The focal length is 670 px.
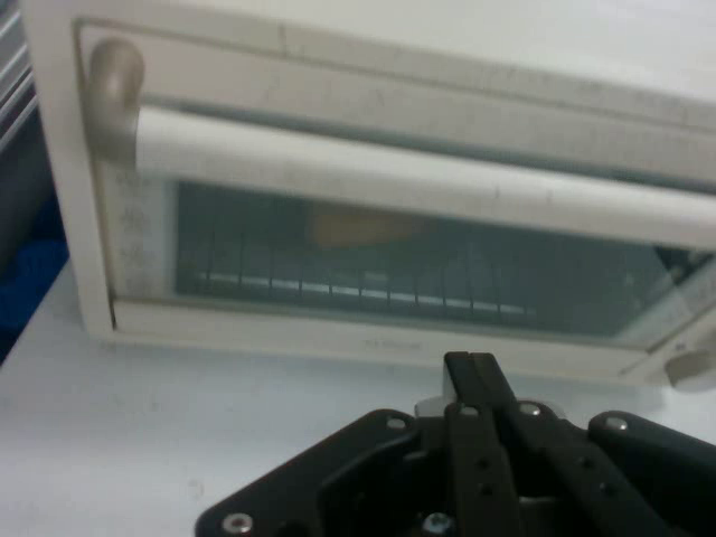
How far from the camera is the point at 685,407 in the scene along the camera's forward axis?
58.5 cm

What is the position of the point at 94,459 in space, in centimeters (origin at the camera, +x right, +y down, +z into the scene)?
(-17.6, 12.8, 45.5)

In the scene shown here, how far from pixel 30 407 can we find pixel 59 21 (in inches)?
11.70

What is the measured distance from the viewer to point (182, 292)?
455mm

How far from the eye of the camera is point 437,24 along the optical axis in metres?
0.286

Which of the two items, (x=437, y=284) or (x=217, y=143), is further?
(x=437, y=284)

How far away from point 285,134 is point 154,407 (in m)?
0.285

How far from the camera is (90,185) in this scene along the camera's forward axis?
1.125 feet

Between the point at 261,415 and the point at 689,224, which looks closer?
the point at 689,224

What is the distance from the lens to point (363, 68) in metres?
0.282

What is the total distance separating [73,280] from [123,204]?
0.600ft

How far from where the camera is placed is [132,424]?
47.2 cm

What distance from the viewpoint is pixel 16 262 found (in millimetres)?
804

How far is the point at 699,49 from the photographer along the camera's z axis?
320 millimetres

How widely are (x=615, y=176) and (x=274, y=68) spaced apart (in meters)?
0.178

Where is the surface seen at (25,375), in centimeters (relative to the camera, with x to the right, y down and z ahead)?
(-23.2, 7.5, 47.5)

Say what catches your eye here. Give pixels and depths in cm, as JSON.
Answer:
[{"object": "handle", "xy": [425, 178], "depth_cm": 28.1}, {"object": "oven door", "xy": [403, 270], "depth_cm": 46.7}]
